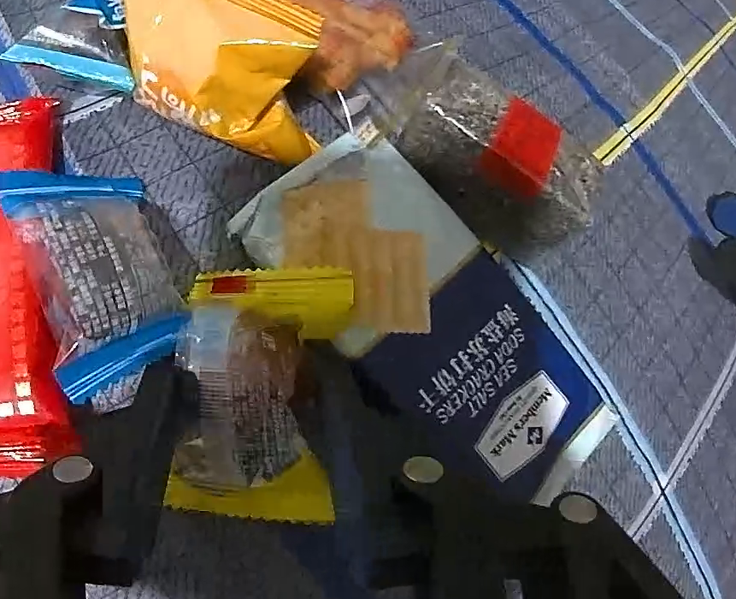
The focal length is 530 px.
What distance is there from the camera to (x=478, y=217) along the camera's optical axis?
15.4cm

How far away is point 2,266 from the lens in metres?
0.105

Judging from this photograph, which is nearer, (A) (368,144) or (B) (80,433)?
(B) (80,433)

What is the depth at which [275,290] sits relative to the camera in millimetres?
119

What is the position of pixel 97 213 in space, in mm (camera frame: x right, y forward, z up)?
(-63, 111, 20)

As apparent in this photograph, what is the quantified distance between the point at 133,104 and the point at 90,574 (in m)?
0.135

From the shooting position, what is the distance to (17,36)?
0.136 meters

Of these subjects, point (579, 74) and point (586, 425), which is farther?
point (579, 74)

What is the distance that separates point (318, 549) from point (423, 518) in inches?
2.23

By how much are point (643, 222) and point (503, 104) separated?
3.83 inches

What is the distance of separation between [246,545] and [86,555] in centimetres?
6.1

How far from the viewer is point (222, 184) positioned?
0.144m

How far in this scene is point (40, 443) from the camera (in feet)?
0.331

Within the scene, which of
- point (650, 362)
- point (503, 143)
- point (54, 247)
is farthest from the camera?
point (650, 362)

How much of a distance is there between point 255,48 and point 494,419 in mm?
111

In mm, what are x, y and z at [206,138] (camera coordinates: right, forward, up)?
(-48, 147, 48)

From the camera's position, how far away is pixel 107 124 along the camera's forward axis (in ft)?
0.453

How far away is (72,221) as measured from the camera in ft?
0.351

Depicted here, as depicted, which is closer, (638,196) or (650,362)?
(650,362)

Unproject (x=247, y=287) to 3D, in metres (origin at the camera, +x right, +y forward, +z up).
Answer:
(-0.027, 0.118, 0.003)

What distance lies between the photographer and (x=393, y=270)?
0.440 feet

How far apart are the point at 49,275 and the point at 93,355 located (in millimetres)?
22

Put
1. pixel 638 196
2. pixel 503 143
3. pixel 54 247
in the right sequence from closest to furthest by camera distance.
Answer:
pixel 54 247 → pixel 503 143 → pixel 638 196
